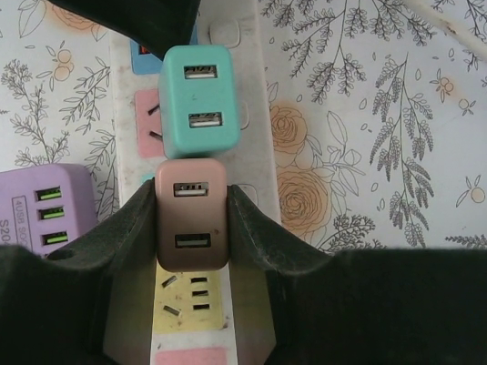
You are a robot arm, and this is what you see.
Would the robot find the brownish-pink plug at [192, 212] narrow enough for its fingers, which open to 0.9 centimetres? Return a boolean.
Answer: false
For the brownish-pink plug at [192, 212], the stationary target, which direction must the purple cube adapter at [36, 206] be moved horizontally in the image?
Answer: right
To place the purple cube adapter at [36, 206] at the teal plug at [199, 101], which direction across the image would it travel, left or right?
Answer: right
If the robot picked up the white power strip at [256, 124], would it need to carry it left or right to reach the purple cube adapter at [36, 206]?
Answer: left
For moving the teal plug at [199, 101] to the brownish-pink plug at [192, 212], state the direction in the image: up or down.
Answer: down
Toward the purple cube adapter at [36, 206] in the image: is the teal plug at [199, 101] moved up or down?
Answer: down
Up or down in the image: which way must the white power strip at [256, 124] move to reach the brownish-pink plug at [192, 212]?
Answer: down
